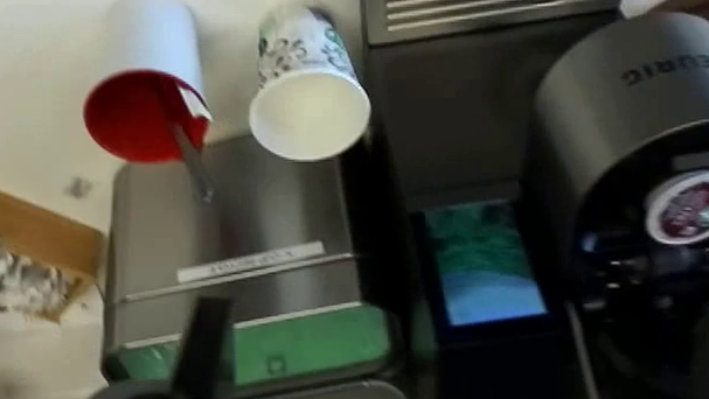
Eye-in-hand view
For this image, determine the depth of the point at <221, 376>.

13 centimeters or so.

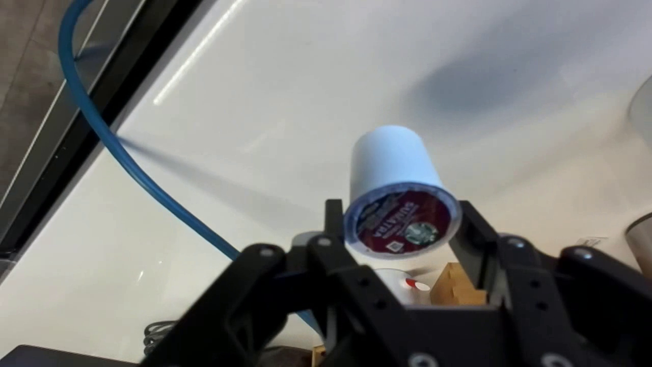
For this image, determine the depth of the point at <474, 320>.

9 centimeters or so.

